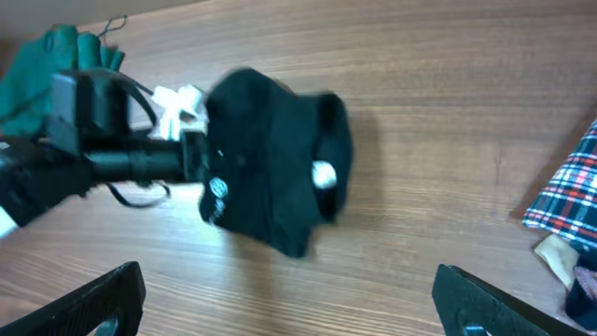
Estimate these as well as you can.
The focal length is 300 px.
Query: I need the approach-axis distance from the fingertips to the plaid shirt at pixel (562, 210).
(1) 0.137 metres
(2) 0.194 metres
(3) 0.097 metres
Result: (2)
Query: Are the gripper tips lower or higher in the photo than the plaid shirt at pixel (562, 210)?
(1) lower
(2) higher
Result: (1)
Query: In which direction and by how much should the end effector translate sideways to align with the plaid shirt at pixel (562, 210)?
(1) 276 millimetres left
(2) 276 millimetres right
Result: (2)
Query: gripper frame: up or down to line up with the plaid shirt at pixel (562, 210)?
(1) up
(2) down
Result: (2)
